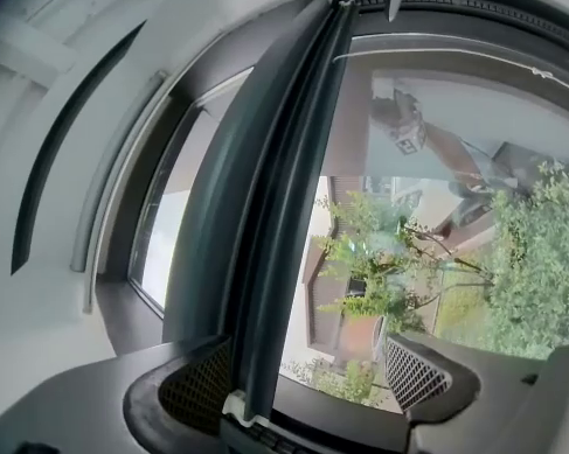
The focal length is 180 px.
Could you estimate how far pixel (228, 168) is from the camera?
12.2cm.

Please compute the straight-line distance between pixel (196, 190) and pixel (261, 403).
14.8cm.

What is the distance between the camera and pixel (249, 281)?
12.7cm.

